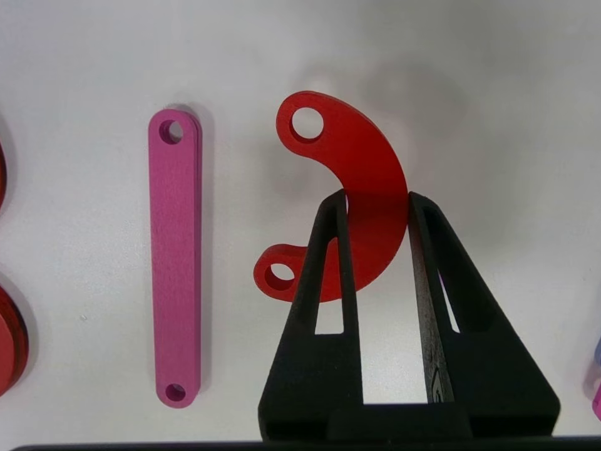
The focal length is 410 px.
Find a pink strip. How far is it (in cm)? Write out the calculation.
Position in the image: (174, 161)
Edges: (151, 258), (200, 258)
Size in pixels = 200 − 151 = 49 px
True size ≈ 2.0 cm
Distance = focal length × true size ÷ size in pixels = 410 × 2.0 ÷ 49 = 16.7 cm
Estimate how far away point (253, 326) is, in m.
0.18
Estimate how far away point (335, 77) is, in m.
0.15
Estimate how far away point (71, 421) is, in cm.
19.1
